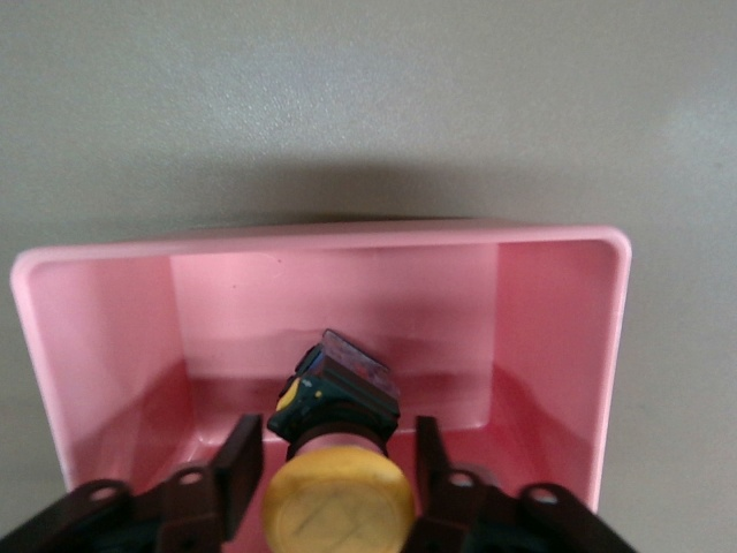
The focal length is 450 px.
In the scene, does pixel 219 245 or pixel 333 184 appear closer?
pixel 219 245

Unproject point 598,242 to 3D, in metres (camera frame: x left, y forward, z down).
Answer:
(-0.058, 0.114, -0.009)

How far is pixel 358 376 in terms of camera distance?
0.155 m

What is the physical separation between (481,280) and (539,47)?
88 mm

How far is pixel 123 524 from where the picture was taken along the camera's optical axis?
0.339 feet

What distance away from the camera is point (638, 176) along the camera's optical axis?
174 millimetres

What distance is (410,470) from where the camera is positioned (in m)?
0.178

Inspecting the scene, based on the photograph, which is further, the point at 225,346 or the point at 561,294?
the point at 225,346

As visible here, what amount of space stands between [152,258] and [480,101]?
0.424 feet

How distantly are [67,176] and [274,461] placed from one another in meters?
0.133

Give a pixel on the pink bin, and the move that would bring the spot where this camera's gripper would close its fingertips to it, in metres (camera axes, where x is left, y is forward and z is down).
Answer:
(105, 335), offset (0.064, -0.039, -0.044)

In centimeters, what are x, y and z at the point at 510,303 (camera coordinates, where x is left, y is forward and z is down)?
(-5.3, 16.9, 1.0)

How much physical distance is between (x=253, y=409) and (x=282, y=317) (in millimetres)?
43

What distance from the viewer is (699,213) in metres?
0.180

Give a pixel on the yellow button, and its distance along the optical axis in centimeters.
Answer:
(337,501), 10.5 centimeters

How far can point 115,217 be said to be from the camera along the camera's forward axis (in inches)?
6.40

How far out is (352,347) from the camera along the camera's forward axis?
0.582 feet

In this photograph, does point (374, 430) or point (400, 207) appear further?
point (400, 207)

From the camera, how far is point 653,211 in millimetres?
178
